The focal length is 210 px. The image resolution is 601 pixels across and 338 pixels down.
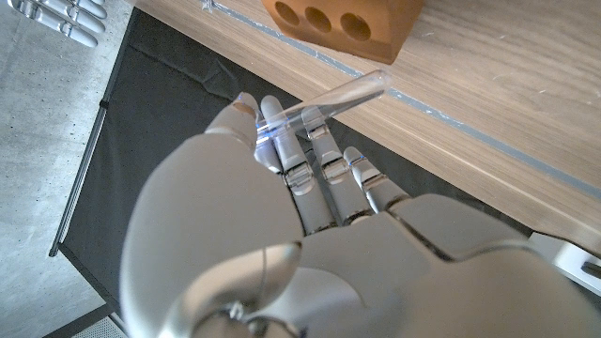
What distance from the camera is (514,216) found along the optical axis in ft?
1.360

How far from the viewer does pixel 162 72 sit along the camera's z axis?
2.254 ft

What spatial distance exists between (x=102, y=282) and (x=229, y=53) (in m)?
0.847

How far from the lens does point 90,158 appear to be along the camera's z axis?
78.5 centimetres

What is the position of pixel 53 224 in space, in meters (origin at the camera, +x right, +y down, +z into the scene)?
(-0.993, 0.189, 0.855)

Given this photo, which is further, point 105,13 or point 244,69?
point 244,69

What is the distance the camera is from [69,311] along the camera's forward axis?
1134 mm

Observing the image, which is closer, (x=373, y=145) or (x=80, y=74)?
(x=373, y=145)

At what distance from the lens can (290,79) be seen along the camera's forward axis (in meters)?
0.428

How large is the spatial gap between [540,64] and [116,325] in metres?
1.900

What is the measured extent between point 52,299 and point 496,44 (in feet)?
5.539

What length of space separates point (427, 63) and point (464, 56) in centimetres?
2.9

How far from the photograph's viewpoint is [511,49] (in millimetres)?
126

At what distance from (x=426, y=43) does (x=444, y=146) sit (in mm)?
197

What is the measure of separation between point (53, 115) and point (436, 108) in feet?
3.561

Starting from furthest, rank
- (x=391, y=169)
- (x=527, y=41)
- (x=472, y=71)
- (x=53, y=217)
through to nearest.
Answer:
(x=53, y=217) > (x=391, y=169) > (x=472, y=71) > (x=527, y=41)

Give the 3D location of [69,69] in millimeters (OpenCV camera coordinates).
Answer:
(-742, -317, 684)

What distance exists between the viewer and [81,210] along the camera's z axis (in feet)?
2.604

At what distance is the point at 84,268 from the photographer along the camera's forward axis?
777 millimetres

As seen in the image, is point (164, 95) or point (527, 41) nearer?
point (527, 41)

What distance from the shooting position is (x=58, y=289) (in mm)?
1014

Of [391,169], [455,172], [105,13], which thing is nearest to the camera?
[105,13]

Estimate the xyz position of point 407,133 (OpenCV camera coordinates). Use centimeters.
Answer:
(18.1, -6.1, 34.0)
